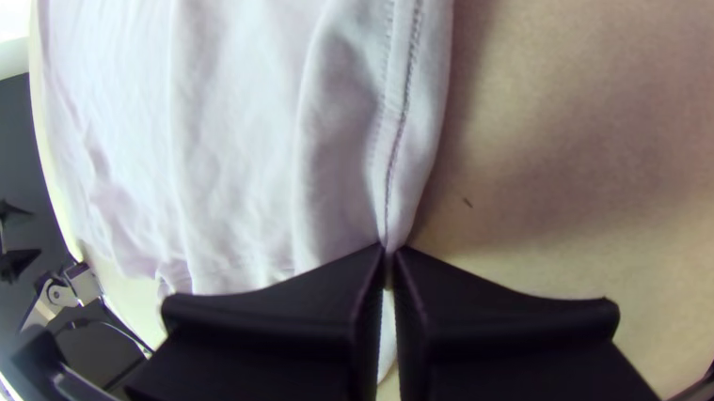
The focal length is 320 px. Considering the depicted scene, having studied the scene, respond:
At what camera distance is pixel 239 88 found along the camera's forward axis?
11.5 centimetres

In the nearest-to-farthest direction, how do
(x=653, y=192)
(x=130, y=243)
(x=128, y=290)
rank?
(x=653, y=192) → (x=130, y=243) → (x=128, y=290)

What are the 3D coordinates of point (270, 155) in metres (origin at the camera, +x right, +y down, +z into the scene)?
(-0.033, -0.017, 0.120)

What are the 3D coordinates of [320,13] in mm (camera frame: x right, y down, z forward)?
(-13, -58, 88)

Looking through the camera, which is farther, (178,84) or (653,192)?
(178,84)

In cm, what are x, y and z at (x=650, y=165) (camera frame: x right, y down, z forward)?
(8.8, -0.8, 6.7)

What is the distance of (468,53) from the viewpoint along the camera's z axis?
0.264 feet

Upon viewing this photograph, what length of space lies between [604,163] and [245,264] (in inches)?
6.18

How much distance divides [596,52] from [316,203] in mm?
101

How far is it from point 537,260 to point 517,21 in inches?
3.01

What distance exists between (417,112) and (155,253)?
0.216 metres

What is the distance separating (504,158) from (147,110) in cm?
18.6

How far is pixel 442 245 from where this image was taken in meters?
0.108

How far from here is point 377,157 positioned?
9.9cm

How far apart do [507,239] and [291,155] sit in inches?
3.16

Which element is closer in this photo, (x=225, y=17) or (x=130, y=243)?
(x=225, y=17)

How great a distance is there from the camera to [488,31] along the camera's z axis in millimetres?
75

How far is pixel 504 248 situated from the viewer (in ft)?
0.325

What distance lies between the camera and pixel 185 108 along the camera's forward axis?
129 mm

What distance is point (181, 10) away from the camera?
110 mm

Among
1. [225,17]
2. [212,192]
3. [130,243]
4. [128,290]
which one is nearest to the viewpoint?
[225,17]

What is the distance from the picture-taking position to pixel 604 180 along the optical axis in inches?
2.99

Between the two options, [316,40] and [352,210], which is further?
[352,210]
